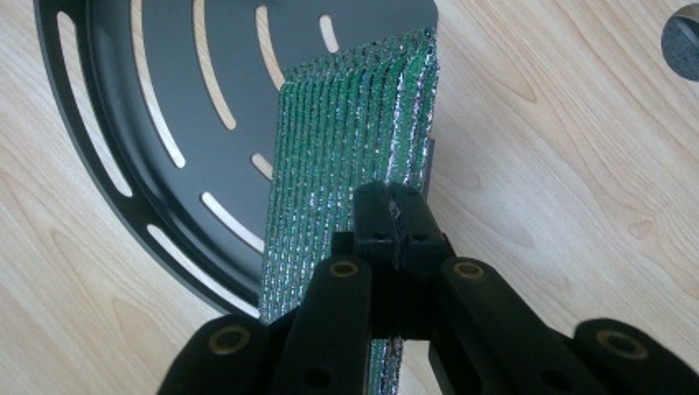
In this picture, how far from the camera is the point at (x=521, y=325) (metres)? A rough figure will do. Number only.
0.06
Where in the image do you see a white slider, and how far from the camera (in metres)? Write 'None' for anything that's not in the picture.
None
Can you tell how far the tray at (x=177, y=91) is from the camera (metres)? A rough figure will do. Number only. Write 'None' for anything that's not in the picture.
0.23
